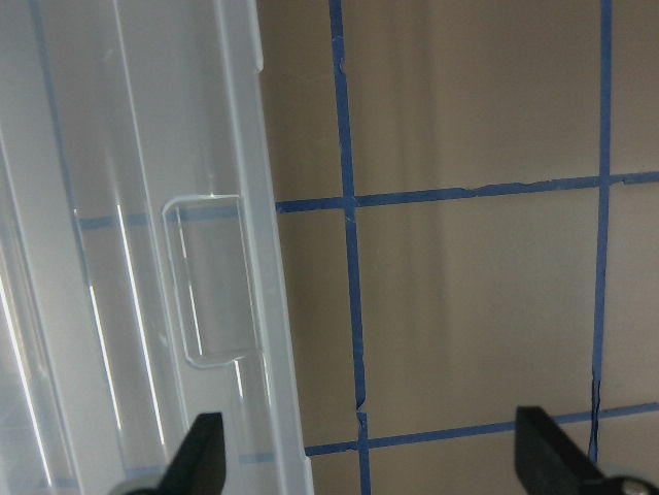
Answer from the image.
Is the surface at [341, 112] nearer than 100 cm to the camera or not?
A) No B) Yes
B

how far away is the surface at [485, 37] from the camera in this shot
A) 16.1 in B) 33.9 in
A

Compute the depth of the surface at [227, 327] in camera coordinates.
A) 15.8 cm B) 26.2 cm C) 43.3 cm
C

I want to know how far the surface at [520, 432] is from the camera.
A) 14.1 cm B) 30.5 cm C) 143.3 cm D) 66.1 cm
A

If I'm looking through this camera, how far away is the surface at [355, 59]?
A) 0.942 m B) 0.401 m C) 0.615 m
B

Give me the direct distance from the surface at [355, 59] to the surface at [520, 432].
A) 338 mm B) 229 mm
A

